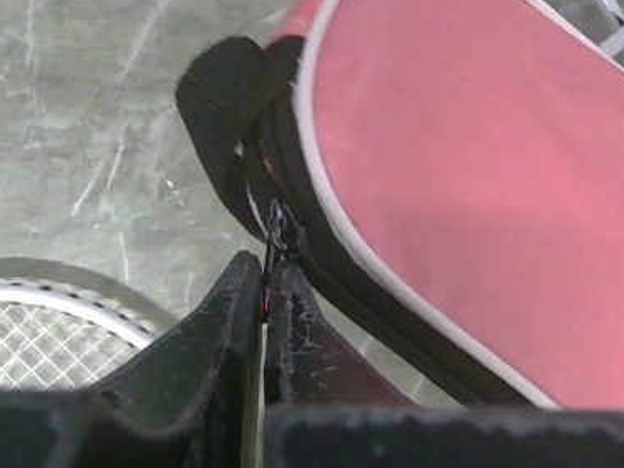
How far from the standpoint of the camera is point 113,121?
270mm

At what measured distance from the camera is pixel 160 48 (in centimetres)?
26.5

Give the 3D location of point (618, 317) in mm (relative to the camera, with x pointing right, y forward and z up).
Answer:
(67, 159, -18)

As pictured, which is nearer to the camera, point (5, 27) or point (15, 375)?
point (5, 27)

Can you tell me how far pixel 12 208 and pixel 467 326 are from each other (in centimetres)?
20.3

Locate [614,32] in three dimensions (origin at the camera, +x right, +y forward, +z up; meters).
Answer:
(0.122, 0.284, 0.081)

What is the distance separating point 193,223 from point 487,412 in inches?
10.04

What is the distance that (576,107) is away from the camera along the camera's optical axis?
0.573ft

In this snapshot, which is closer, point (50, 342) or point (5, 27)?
point (5, 27)

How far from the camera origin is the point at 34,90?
0.863 ft

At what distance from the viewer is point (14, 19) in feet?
0.839

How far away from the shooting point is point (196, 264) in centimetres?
28.8

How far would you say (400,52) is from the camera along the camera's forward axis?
14.6cm

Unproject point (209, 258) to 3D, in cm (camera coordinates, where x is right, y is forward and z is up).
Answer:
(-4.1, 28.8, -0.9)

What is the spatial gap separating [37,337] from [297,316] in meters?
0.211

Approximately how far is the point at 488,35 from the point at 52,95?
0.172m

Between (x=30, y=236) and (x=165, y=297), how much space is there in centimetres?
5.7

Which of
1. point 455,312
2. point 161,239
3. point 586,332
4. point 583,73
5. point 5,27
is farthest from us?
point 161,239

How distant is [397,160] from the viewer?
13.6cm

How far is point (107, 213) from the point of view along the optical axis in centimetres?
27.8

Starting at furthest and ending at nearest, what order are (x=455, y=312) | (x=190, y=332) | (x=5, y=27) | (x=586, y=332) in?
(x=5, y=27) → (x=586, y=332) → (x=455, y=312) → (x=190, y=332)

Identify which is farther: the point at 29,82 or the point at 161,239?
the point at 161,239

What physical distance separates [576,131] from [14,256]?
0.695 ft
